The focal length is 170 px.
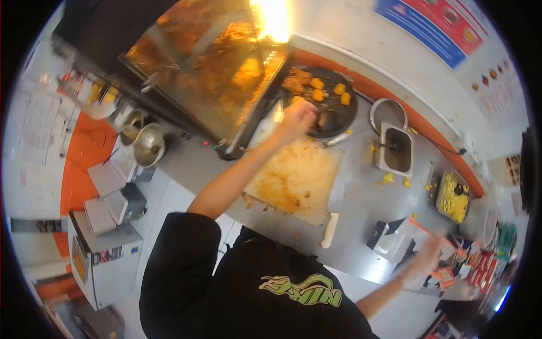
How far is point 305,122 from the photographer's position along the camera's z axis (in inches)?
15.75

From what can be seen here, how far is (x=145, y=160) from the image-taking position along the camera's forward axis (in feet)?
2.042

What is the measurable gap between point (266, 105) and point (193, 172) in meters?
0.407

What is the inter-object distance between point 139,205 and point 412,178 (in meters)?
2.127

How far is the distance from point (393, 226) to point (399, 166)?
0.768 feet

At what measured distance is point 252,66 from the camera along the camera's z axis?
18.86 inches

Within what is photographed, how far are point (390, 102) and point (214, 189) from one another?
2.338 ft

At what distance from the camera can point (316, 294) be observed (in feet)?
0.761

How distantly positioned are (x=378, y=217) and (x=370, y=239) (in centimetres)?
9.0

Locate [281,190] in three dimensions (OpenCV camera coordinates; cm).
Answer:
(4.5, 6.7, 59.4)

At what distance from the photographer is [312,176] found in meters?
0.585

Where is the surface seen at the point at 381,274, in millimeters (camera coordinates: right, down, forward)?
(484, 444, 525)

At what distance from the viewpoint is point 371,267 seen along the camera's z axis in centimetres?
52.4

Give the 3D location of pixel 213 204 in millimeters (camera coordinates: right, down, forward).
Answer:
(-117, 74, 358)

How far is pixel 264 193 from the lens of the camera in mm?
602

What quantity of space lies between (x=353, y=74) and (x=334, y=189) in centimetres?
45.2

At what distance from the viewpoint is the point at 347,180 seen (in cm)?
57.1

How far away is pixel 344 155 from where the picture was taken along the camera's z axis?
58.5cm
